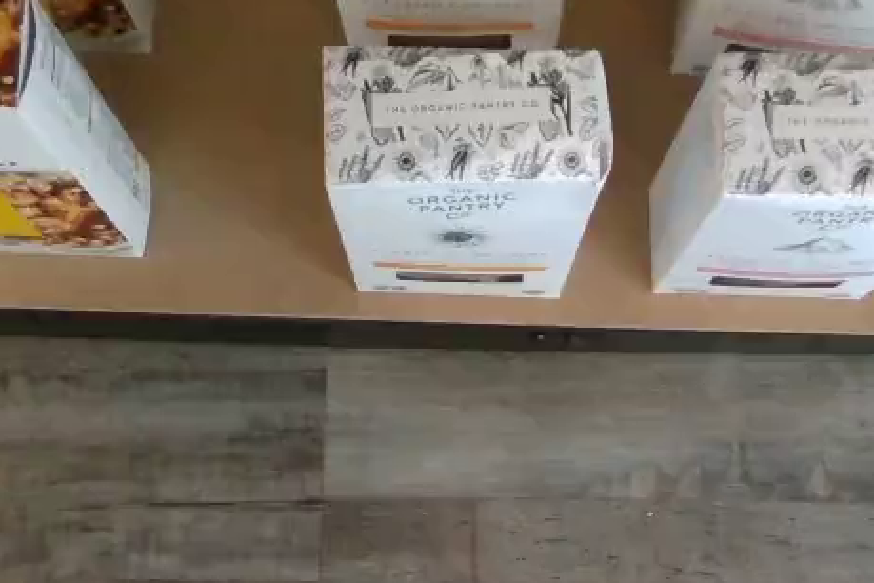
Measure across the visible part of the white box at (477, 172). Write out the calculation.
Physical span ≈ 12.1 cm
Endpoints: (326, 169), (606, 175)
Span in pixels = sqrt((606 - 326)^2 + (175 - 169)^2) = 280 px
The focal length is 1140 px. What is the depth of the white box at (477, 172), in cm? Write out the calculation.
Depth = focal length * physical span / span in pixels = 1140 * 12.1 / 280 = 49.3 cm
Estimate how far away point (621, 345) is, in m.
0.725
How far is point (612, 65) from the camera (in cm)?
69.8
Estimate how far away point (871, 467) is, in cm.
72.4
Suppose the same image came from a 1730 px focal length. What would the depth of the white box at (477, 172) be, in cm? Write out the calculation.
Depth = focal length * physical span / span in pixels = 1730 * 12.1 / 280 = 74.8 cm
